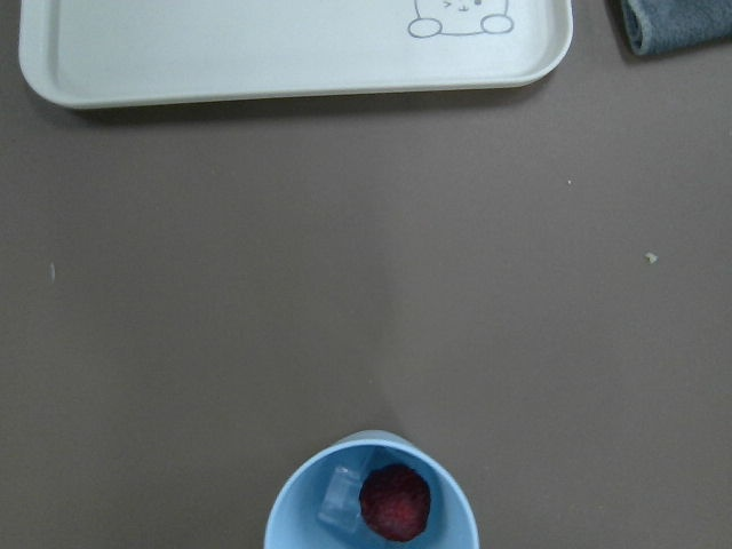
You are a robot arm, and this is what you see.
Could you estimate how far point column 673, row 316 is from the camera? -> Maybe 0.278 metres.
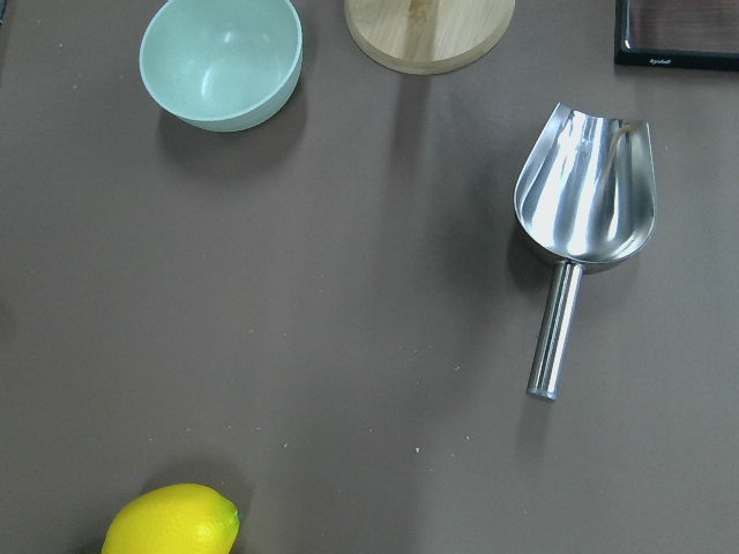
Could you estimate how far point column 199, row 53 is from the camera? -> Maybe 0.473 metres.
